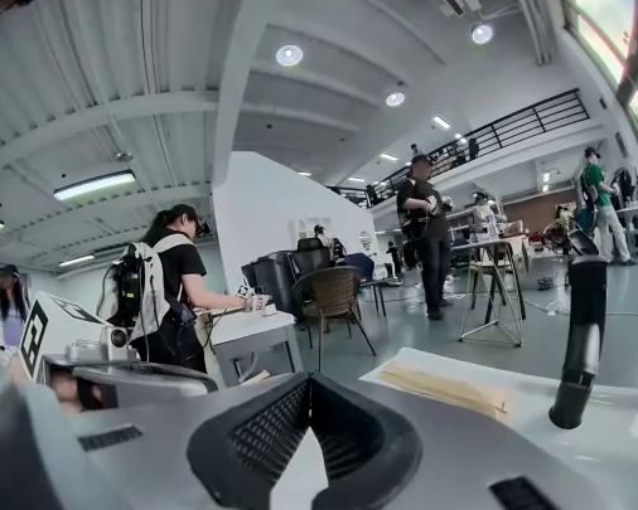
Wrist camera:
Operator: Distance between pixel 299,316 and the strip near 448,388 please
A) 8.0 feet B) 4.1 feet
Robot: A
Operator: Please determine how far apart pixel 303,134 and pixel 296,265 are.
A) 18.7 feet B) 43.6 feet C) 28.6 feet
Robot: A
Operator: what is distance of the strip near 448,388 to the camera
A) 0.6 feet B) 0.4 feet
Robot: A
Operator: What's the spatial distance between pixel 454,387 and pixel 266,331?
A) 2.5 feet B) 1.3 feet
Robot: A
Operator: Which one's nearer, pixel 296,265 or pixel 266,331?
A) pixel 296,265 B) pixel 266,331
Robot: B
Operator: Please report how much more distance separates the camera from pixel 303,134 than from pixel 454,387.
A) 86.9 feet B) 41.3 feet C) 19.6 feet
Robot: C
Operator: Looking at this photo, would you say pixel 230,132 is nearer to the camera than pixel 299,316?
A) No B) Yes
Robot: B
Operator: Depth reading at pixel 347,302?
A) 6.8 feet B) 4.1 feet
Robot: B
